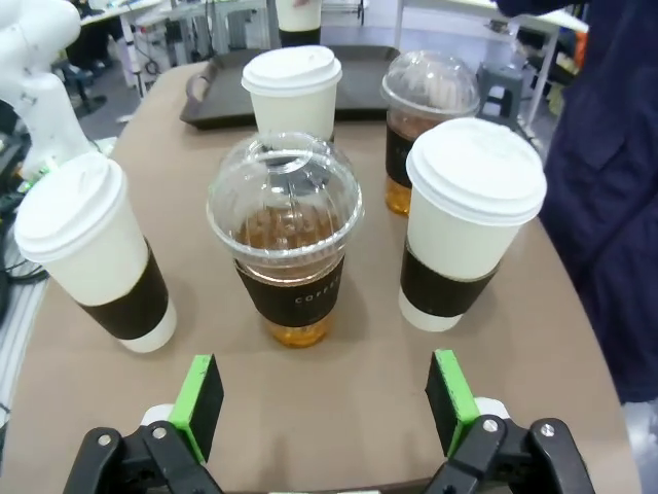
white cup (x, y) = <472, 216>
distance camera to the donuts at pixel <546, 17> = donuts not found
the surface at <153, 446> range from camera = 8 centimeters
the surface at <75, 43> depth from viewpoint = 205 centimeters
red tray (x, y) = no red tray in view
